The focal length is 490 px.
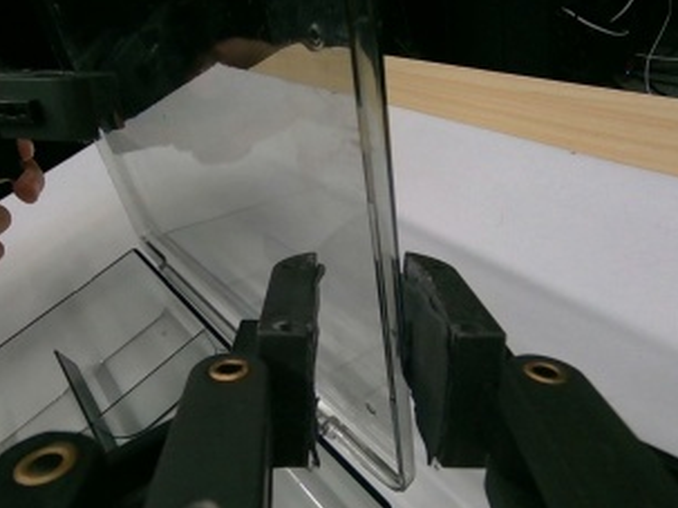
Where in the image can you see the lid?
[374, 213]

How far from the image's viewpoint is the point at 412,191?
286 mm

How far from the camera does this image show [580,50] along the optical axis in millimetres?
1291

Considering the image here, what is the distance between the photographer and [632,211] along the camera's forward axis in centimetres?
23.1

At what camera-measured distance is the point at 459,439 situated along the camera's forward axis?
7.7 centimetres

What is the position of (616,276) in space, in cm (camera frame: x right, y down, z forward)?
(11.5, 0.9, 20.9)

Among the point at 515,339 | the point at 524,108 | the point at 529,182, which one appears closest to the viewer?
the point at 515,339

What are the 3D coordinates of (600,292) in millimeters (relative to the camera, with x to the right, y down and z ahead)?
(107, 16, 206)

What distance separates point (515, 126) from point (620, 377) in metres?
0.21

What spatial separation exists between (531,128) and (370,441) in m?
0.28

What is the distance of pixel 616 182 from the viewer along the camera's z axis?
24.8 centimetres

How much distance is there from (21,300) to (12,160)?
0.14 meters

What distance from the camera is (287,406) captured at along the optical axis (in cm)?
7.0

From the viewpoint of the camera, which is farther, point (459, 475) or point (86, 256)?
point (86, 256)

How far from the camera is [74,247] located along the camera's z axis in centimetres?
34.9

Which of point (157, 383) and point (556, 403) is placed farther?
point (157, 383)

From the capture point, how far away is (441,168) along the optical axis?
0.29 m

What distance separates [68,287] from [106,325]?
3.72 inches
